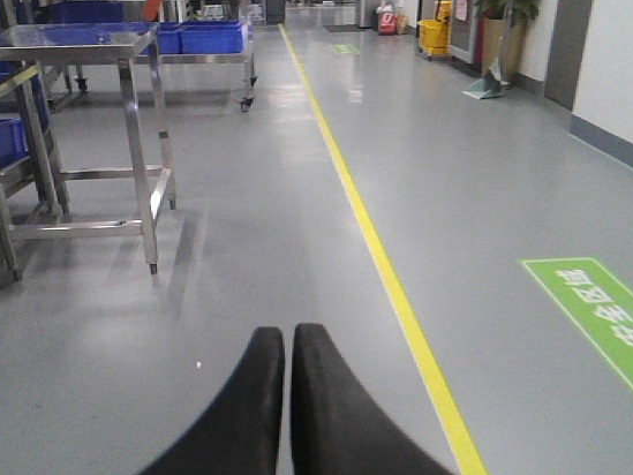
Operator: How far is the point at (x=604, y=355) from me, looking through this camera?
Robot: About 160.9 centimeters
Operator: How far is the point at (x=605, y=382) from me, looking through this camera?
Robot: About 151.4 centimeters
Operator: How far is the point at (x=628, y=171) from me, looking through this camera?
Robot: About 293.7 centimeters
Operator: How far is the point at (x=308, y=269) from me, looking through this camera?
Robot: About 200.6 centimeters
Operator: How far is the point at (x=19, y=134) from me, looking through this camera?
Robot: About 228.2 centimeters
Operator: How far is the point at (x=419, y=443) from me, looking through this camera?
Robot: About 131.5 centimeters
